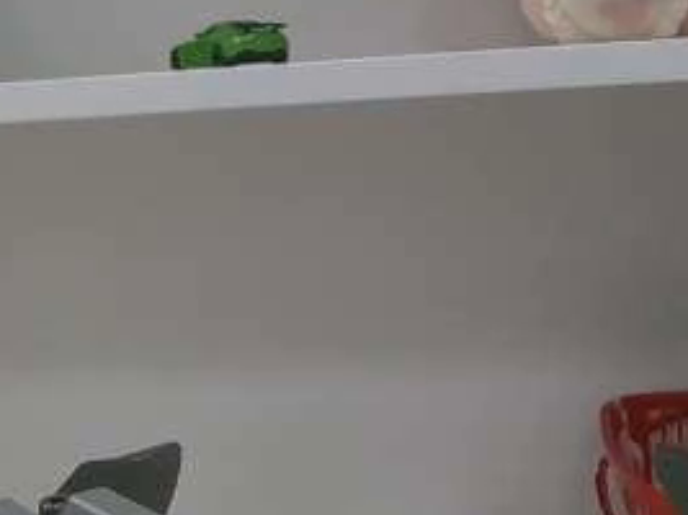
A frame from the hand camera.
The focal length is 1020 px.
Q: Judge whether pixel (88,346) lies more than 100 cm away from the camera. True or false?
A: false
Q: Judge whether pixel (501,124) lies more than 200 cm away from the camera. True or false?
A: false
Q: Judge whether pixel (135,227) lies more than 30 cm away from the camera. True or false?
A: true
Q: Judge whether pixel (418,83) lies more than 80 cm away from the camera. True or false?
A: false
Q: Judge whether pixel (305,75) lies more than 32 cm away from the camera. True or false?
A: true
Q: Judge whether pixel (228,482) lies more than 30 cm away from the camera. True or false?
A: true
